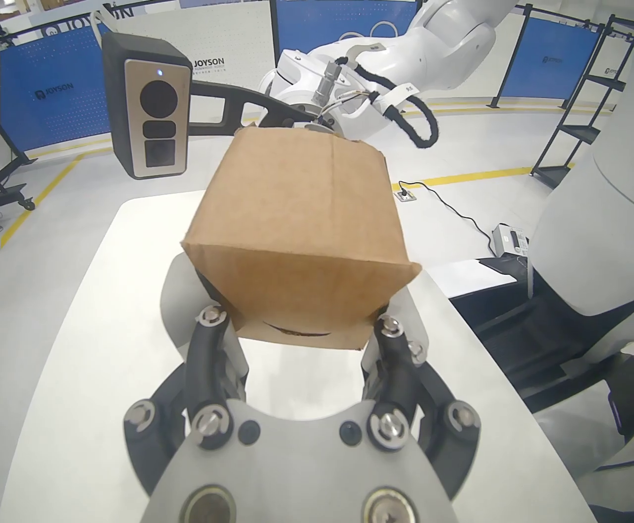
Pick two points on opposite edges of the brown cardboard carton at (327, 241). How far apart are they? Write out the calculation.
Real size: about 7.3 cm
Edge pixels: (192, 219), (406, 255)
Size in the image = sqrt((406 - 192)^2 + (255 - 219)^2) = 217 px
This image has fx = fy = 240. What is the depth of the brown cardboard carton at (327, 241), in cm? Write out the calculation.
Distance = focal length * real size / size in the image = 240 * 7.3 / 217 = 8.1 cm
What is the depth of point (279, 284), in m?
0.085
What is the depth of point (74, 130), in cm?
235.3
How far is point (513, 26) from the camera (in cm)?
244.3
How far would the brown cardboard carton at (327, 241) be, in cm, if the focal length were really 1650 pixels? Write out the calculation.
Distance = focal length * real size / size in the image = 1650 * 7.3 / 217 = 55.5 cm
